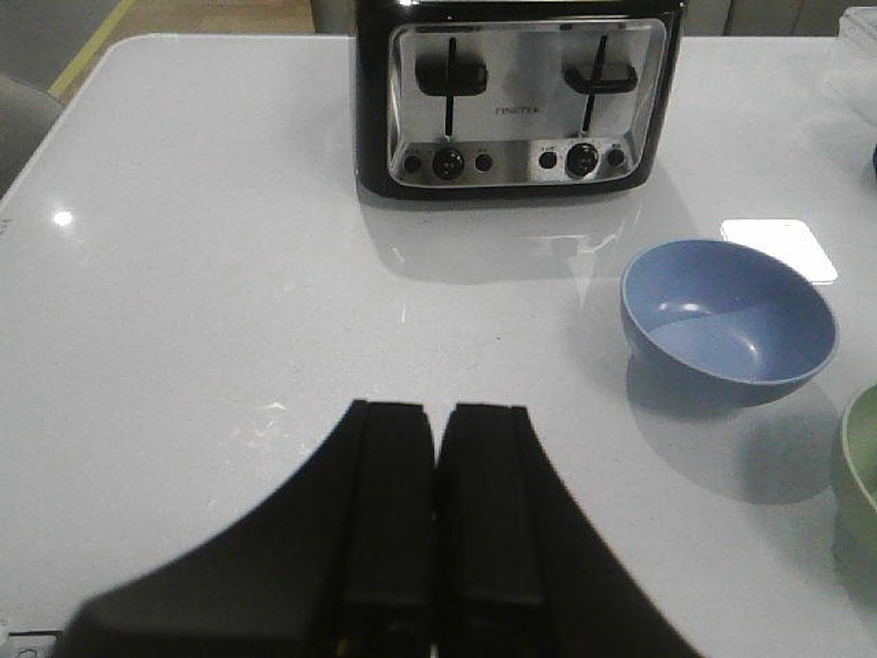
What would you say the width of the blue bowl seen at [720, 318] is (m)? 0.136 metres
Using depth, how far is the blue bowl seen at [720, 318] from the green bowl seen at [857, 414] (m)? 0.122 metres
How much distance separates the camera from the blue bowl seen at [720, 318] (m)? 0.499 metres
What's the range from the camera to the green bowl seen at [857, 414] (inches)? 15.5 inches
